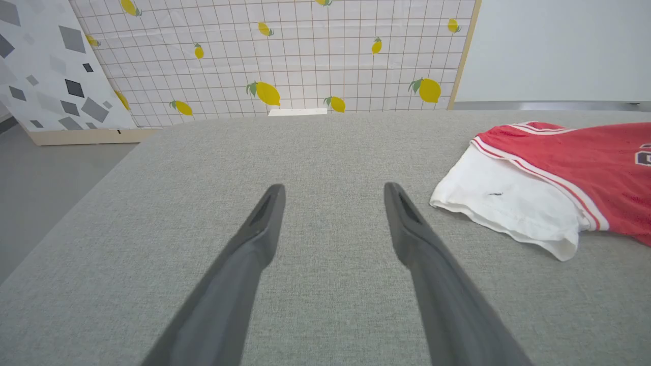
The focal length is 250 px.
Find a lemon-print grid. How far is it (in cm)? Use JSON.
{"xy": [313, 60], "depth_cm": 83.9}
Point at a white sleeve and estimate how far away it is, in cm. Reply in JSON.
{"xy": [507, 200], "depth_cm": 23.9}
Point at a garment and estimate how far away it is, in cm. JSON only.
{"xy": [545, 181], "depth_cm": 24.8}
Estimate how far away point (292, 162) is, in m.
0.31
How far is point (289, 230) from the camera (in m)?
0.23
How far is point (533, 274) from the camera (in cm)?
19.0
